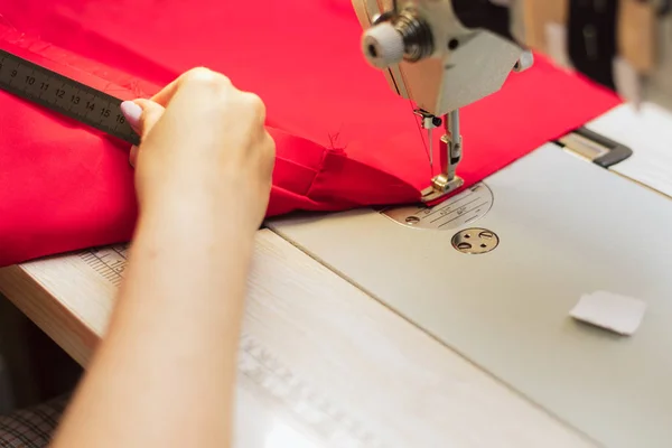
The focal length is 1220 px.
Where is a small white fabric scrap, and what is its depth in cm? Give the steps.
Pixel: (610, 311)
Edge pixels: (574, 307), (643, 317)
Size in pixels = √((643 − 574)² + (317 − 307)²) = 70 px
Real size ≈ 3.9 cm
Depth = focal length × real size / size in pixels = 1220 × 3.9 / 70 = 68.0 cm
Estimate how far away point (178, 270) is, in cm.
61.3
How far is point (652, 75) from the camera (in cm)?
58.3
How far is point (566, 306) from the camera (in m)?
0.69
